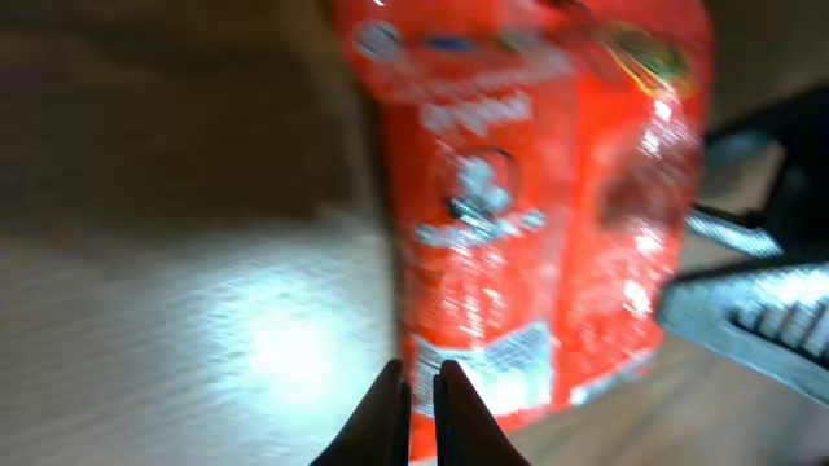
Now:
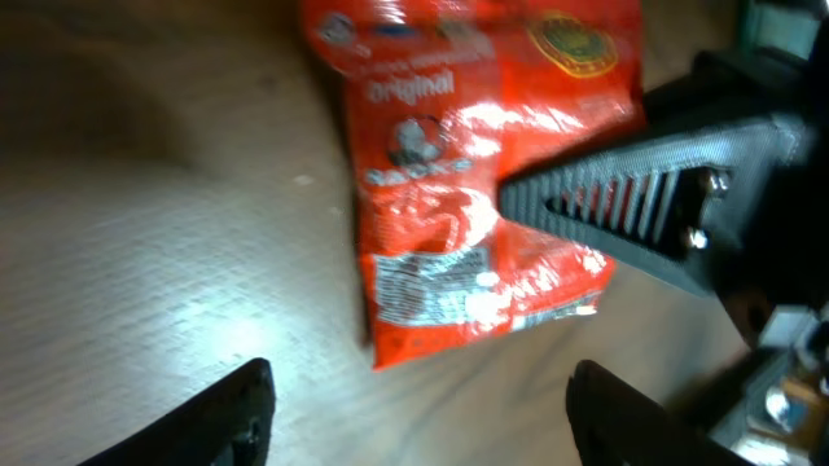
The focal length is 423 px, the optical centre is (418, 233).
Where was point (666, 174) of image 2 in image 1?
out of view
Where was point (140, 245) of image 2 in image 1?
[174, 310]
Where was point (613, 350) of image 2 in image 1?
[699, 434]
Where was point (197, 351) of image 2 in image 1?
[230, 429]
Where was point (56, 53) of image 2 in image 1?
[94, 85]
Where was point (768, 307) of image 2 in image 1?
out of view
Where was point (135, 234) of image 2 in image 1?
[169, 298]
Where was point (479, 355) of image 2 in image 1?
[548, 438]
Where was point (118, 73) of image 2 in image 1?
[165, 109]
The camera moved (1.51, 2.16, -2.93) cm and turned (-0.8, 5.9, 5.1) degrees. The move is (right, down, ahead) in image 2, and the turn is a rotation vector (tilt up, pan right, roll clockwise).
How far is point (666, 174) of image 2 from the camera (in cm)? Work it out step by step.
Same point in image 1: out of view, so can't triangulate
Depth ≈ 12.6 cm
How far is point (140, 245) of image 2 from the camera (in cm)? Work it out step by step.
Same point in image 1: (174, 310)
Lens distortion: small
Without the rotation = (174, 310) rotated by (0.8, -5.9, -5.1) degrees = (121, 334)
Shift in y = 334 − 245 = 89 px
Pixels from centre = 334 − 233 = 101 px
Depth = (focal length × move down − pixels from centre × move ahead) ÷ shift = (423 × 2.16 − 101 × (-2.93)) ÷ 89 = (913.68 − (-295.93)) ÷ 89 = 1209.61 ÷ 89 = 13.6 cm
